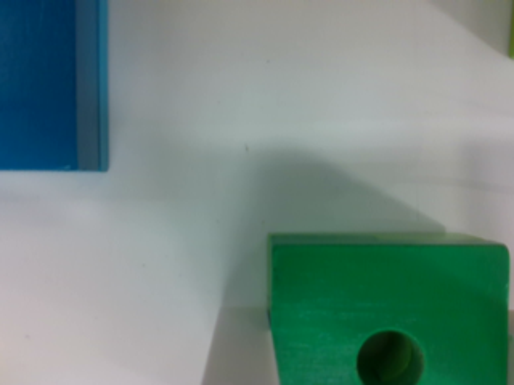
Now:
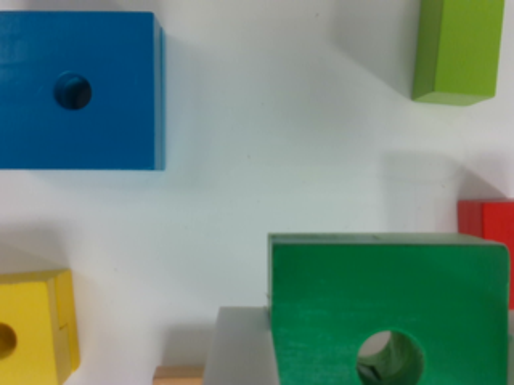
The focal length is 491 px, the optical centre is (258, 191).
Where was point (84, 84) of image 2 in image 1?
out of view
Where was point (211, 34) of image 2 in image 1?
out of view
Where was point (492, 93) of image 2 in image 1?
out of view
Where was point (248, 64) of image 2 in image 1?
out of view
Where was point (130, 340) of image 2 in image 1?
out of view
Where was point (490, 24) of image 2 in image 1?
out of view
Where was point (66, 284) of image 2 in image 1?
out of view
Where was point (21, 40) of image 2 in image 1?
out of view
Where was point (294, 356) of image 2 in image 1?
moved
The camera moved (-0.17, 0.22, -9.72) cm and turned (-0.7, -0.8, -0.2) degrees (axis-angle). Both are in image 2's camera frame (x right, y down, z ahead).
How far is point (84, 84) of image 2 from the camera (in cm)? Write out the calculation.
Match in image 1: out of view, so can't triangulate
Depth by eye ≈ 23.3 cm
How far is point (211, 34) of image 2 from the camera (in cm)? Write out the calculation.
Match in image 1: out of view, so can't triangulate
Depth by eye ≈ 24.4 cm
